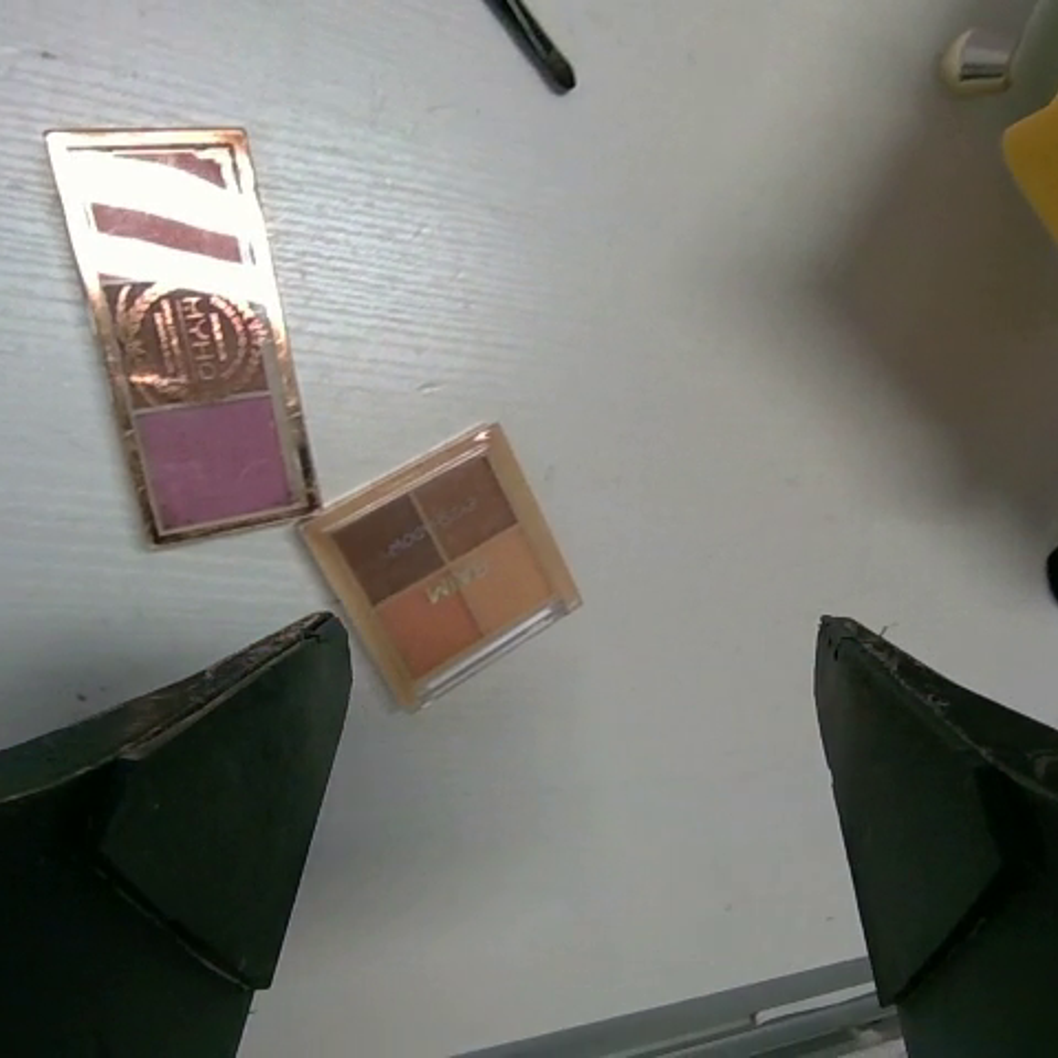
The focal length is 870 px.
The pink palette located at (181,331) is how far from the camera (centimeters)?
About 23.1 centimeters from the camera.

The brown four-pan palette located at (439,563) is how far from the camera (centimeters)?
About 27.3 centimeters from the camera.

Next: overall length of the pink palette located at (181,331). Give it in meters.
Maybe 0.106 meters.

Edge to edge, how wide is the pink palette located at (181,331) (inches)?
Approximately 1.9 inches.

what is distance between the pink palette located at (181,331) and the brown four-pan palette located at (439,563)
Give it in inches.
Best guess: 3.8 inches.

